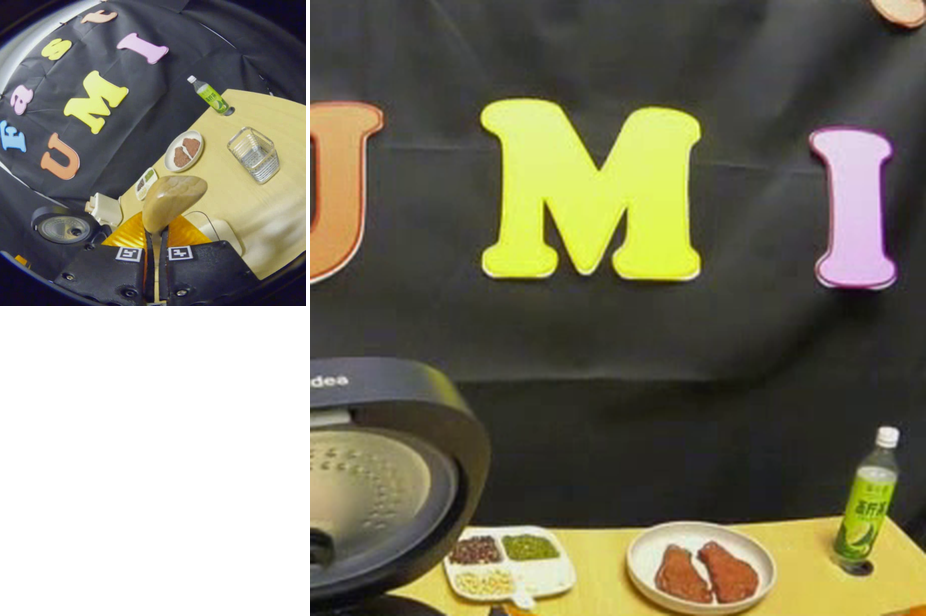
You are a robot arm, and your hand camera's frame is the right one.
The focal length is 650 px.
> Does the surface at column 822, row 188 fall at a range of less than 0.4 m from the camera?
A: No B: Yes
A
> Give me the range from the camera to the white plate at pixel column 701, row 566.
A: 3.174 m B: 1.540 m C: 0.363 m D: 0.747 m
D
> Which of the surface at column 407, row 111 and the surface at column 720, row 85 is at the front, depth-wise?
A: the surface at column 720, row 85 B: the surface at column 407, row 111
B
